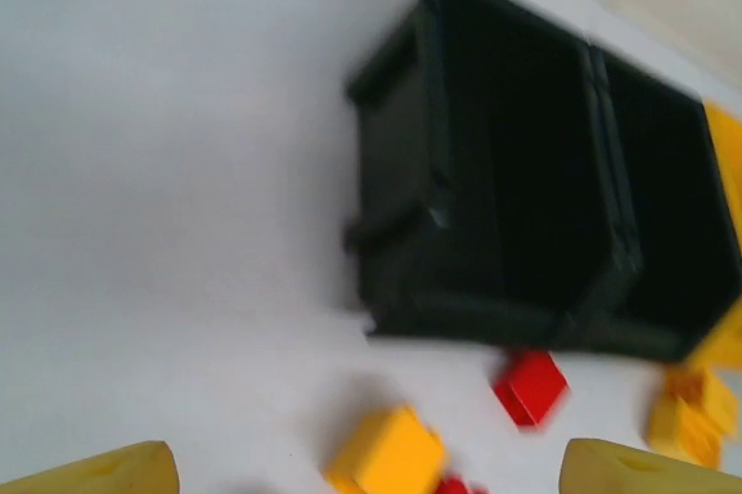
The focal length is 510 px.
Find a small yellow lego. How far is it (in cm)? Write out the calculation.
Pixel: (389, 466)
Opposite edges: (354, 435), (431, 493)
Span in pixels = √((431 − 354)² + (493 − 435)²) = 96 px
True span ≈ 4.1 cm
Distance = focal length × true span / span in pixels = 510 × 4.1 / 96 = 21.8 cm
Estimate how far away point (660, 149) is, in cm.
36.0
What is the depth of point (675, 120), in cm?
35.0
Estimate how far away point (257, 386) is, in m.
0.221
